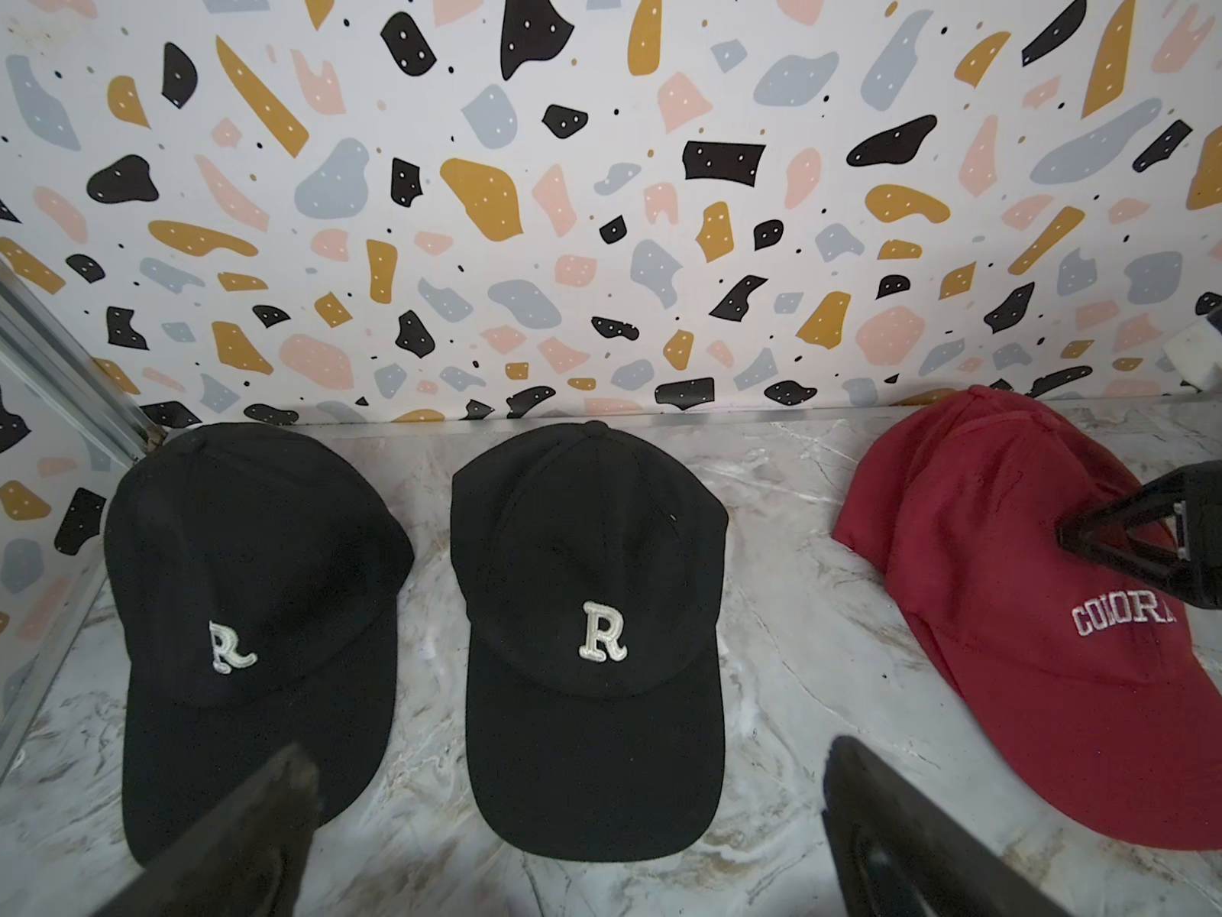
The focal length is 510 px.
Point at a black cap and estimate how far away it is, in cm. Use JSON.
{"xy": [586, 523], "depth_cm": 29.8}
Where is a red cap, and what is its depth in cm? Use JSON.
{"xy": [1060, 647], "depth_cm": 29.9}
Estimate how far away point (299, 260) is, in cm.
37.7
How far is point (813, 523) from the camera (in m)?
0.405
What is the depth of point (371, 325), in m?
0.419
